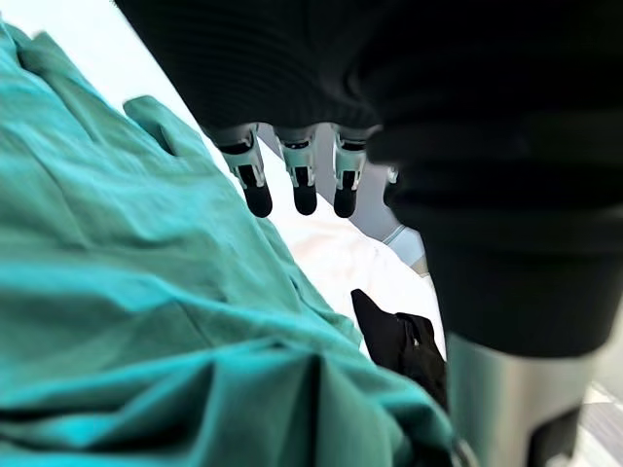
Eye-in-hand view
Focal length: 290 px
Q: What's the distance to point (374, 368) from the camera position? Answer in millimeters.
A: 111mm.
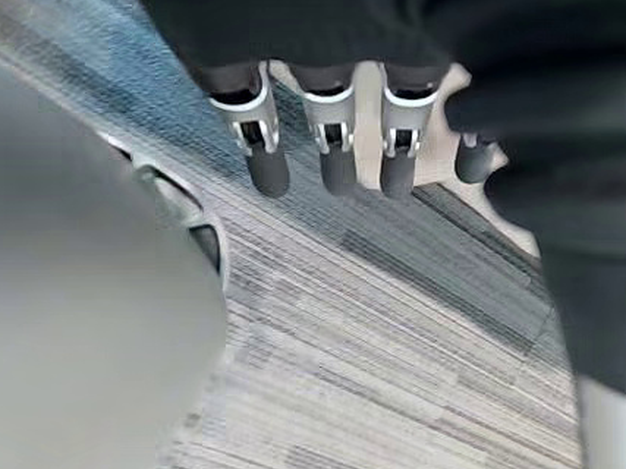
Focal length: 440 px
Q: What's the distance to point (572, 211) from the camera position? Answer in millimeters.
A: 56mm.
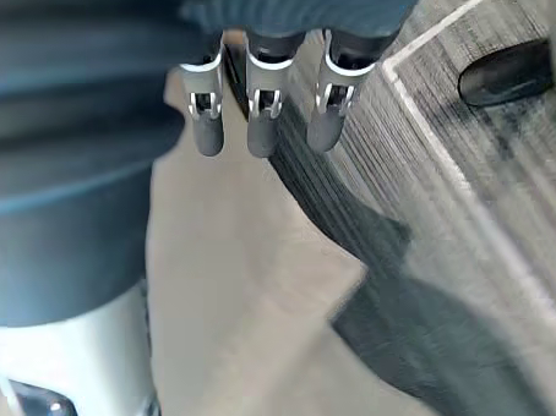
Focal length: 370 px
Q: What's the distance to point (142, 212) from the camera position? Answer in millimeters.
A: 71mm.
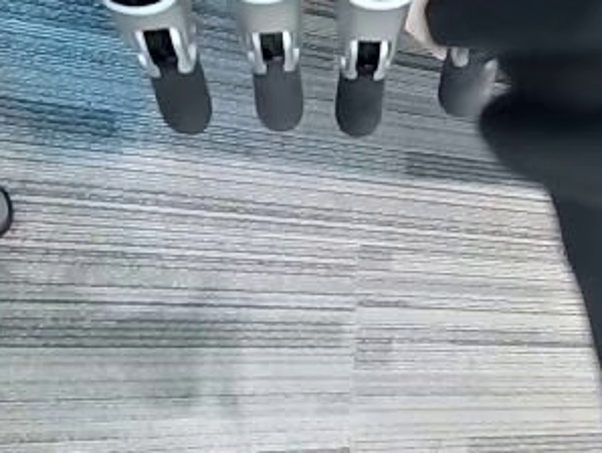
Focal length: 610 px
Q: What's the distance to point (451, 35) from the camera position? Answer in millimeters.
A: 70mm.
